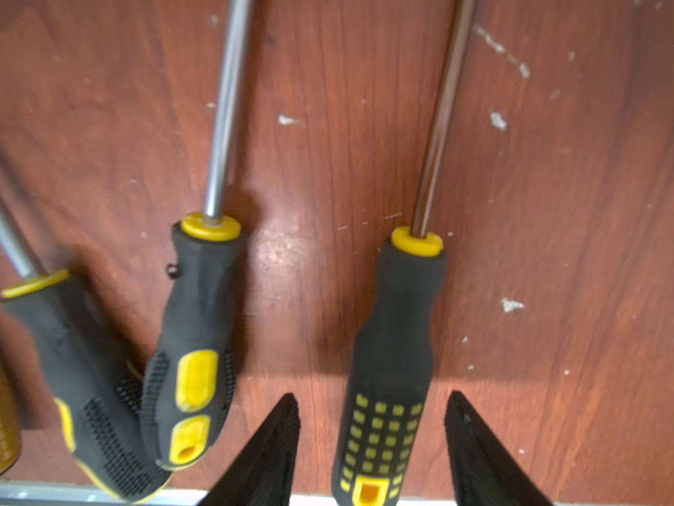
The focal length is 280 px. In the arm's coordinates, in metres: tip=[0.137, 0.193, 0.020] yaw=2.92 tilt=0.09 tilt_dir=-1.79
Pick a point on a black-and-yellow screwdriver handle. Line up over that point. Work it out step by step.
Black-and-yellow screwdriver handle: at (94, 385)
Going straight down, the gripper lands at: (380, 411)
Offset right in the image ≈ -0.093 m
Offset up in the image ≈ 0.010 m
Image right, in the arm's axes = (cos(yaw), sin(yaw)) = (cos(2.92), sin(2.92)) = (-0.976, 0.220)
Image up, in the arm's axes = (-sin(yaw), cos(yaw)) = (-0.220, -0.976)
Move = offset right × image right + offset up × image up = -0.093 × (-0.976, 0.220) + 0.010 × (-0.220, -0.976) = (0.089, -0.030) m
Target = tip + move = (0.137, 0.193) + (0.089, -0.030) = (0.226, 0.163) m
Length of the move = √(0.089² + (-0.030)²) = 0.094 m
Lined up before moving (within 0.02 m)? 0.094 ≥ 0.02, so no
